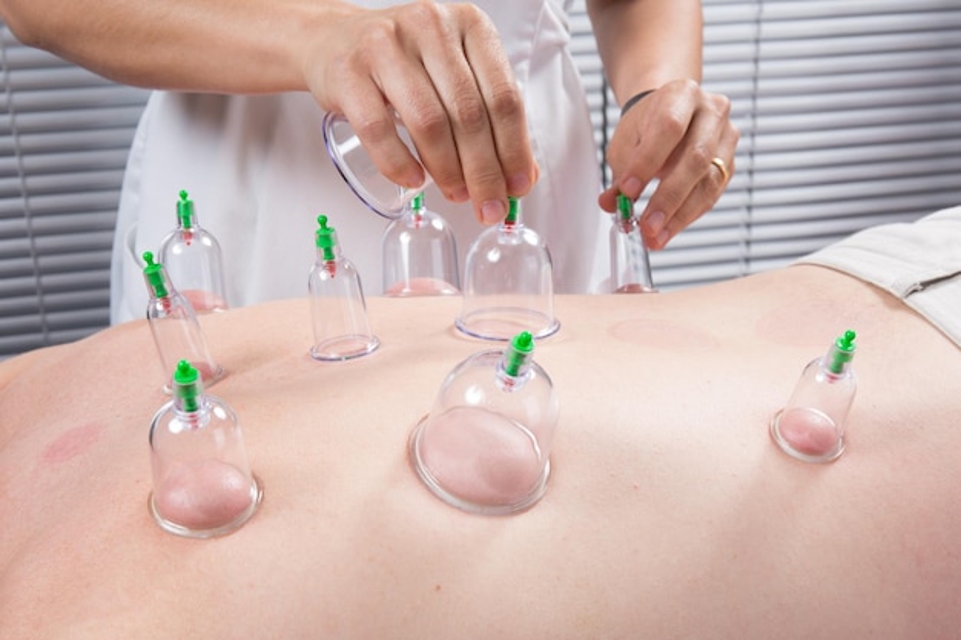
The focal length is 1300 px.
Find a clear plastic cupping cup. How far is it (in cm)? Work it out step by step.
Position in the image: (490, 433)
Edges: (462, 508), (525, 332)
Apparent size = sqrt((525 - 462)^2 + (508 - 332)^2) = 187 px
True size ≈ 8.3 cm
Distance = focal length * true size / apparent size = 1300 * 8.3 / 187 = 57.7 cm
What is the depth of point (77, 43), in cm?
76.8
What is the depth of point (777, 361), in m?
0.64
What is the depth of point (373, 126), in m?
0.60
